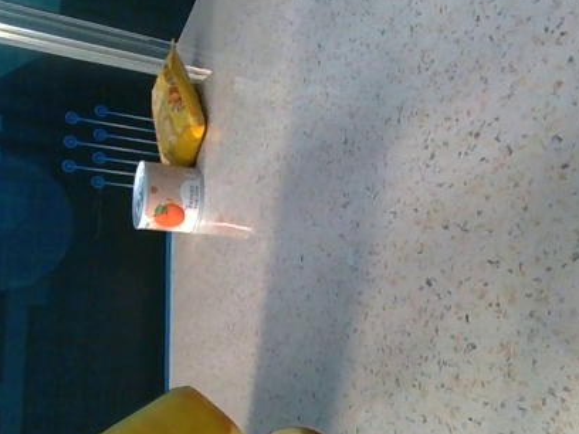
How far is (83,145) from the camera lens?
81.4 cm

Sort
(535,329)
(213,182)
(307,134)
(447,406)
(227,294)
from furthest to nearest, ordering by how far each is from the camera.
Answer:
(213,182), (227,294), (307,134), (447,406), (535,329)

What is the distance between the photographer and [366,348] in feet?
0.939

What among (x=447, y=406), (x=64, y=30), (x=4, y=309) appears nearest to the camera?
(x=447, y=406)

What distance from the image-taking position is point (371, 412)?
276mm

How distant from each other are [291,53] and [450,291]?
254 millimetres

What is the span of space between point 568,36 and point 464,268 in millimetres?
93

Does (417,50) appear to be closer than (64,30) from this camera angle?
Yes

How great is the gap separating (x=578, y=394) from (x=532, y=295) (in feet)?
0.123

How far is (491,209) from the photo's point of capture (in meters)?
0.216

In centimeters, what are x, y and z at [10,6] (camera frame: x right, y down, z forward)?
(-37.7, -28.4, 79.8)

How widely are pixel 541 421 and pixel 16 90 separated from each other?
2.655 ft

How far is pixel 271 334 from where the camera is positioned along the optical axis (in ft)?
1.330

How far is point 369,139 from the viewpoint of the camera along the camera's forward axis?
309 millimetres

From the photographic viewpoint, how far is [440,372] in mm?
231

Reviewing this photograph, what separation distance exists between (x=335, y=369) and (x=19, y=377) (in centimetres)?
53.8

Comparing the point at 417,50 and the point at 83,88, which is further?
the point at 83,88

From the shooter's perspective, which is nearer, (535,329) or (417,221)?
(535,329)

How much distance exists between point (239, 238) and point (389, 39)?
24.6cm

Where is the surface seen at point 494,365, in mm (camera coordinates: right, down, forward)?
(78, 56, 204)

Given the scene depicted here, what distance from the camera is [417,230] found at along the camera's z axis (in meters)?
0.258

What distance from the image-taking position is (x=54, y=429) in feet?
2.264

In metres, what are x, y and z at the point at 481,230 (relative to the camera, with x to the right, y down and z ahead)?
(0.077, 0.005, 0.220)
